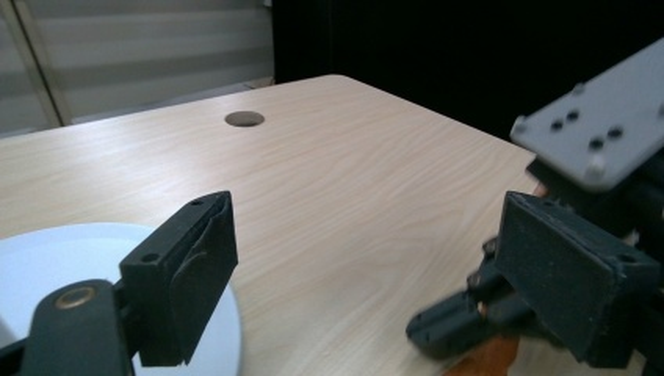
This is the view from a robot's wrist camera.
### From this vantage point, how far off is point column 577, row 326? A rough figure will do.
68 millimetres.

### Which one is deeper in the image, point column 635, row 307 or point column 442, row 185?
Point column 442, row 185.

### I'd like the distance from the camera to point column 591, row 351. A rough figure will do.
65 millimetres.

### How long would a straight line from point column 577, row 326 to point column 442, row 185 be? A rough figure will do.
285 millimetres.

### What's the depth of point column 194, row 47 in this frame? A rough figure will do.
1453 millimetres.

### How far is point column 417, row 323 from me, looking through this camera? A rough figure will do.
183 millimetres.

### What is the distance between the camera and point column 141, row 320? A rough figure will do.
64 millimetres.

